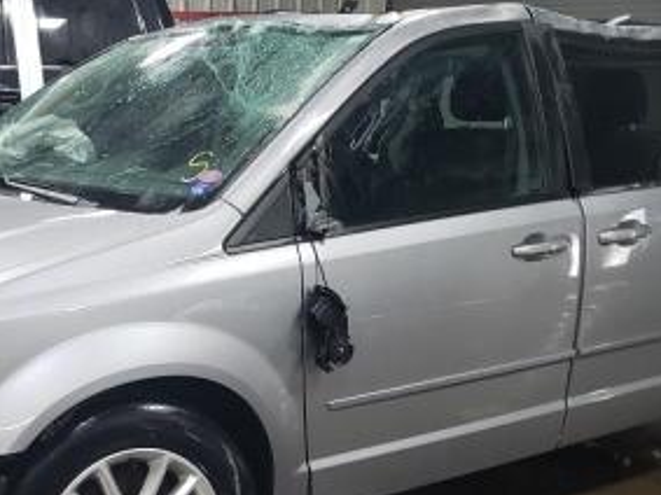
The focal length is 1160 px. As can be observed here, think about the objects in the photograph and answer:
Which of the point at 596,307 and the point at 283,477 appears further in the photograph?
the point at 596,307

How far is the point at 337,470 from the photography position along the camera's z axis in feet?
9.90

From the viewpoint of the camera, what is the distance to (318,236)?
2927mm

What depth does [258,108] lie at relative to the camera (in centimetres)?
313

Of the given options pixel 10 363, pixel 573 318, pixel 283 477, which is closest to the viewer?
pixel 10 363

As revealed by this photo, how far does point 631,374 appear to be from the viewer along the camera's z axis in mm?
3779

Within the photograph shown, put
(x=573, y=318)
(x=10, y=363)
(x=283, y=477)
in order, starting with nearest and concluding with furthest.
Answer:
(x=10, y=363)
(x=283, y=477)
(x=573, y=318)

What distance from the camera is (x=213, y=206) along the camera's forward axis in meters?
2.83

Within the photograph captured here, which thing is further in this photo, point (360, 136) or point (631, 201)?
point (631, 201)

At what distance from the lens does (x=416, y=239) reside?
3.10m

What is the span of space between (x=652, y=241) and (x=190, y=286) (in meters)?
1.68

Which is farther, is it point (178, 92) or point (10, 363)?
point (178, 92)

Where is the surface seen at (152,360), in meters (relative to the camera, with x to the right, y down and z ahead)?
(-0.40, 0.25, 2.59)

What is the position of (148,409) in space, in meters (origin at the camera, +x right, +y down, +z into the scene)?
(-0.42, 0.37, 2.64)

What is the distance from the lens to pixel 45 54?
6286 mm

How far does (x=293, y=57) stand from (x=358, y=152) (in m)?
0.42

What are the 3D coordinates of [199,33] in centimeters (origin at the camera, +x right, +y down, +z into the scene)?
(-42, -68, 378)

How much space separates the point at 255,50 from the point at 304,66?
29 cm

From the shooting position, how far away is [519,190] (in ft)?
11.2

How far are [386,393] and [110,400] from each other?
796 mm

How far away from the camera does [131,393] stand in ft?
8.67

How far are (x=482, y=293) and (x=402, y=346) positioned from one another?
309 millimetres

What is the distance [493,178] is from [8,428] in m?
1.61
